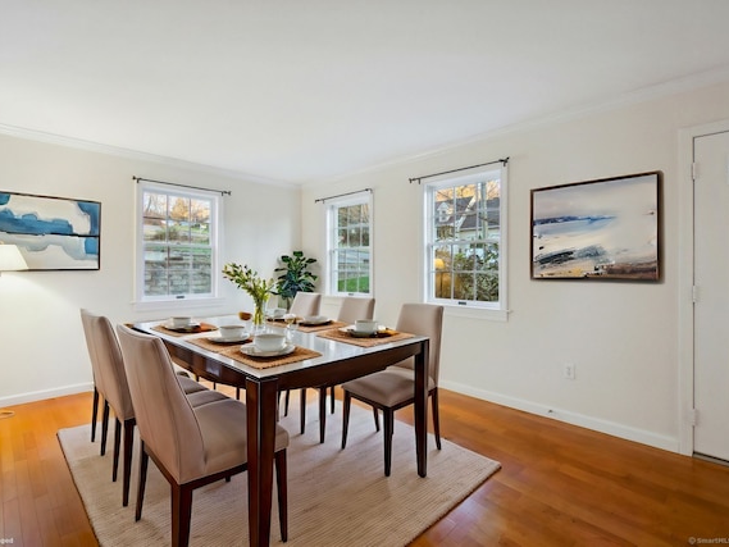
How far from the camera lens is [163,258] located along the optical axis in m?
4.26

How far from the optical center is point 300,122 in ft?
10.6

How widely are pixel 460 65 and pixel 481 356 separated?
8.16 ft

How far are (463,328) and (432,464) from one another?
5.25 feet

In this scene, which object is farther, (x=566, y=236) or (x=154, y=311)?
(x=154, y=311)

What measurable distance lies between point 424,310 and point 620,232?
1548mm

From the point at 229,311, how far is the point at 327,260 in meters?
1.45

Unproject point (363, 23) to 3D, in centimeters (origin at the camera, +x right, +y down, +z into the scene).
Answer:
(-1, -129, 192)

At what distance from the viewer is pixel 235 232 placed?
15.7 ft

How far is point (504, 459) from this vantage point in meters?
2.43

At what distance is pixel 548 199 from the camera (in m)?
3.07

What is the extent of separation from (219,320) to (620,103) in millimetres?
3436

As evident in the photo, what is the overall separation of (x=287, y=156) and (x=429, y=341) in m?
2.75

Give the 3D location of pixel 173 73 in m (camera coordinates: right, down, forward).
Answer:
(-1.23, -1.28, 2.39)

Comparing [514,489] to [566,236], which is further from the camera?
[566,236]

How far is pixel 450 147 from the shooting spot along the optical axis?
373 cm

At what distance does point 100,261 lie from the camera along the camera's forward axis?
12.4 feet

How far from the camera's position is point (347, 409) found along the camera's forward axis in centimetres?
253

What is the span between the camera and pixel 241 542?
5.53 feet

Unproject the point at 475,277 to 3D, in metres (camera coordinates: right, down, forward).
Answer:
(1.11, 0.04, 3.69)

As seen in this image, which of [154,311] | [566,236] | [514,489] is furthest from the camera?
[154,311]

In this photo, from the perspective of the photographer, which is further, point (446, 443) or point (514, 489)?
point (446, 443)

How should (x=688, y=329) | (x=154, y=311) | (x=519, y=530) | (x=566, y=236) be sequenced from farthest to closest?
1. (x=154, y=311)
2. (x=566, y=236)
3. (x=688, y=329)
4. (x=519, y=530)
